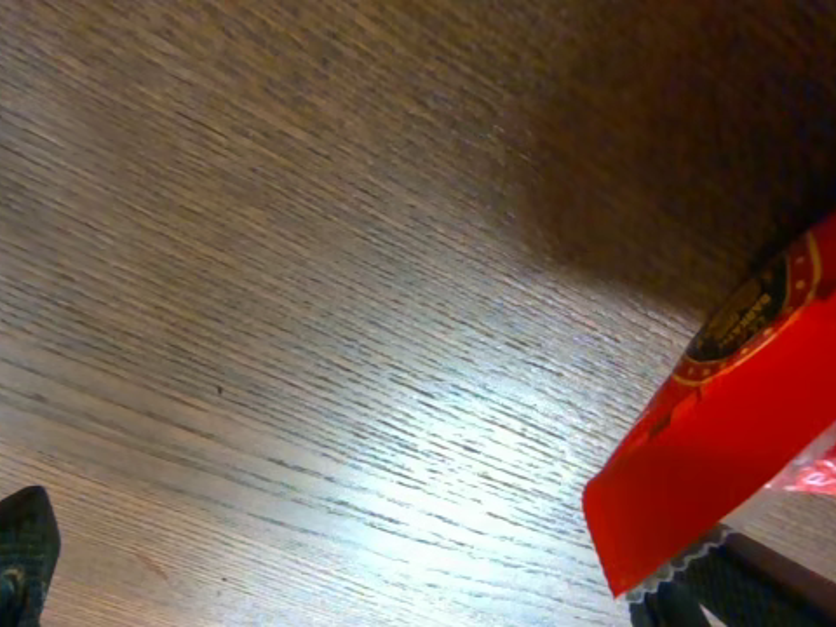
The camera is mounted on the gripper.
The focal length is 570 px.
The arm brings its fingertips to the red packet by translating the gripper 56mm to the right, 29mm up and 12mm back.
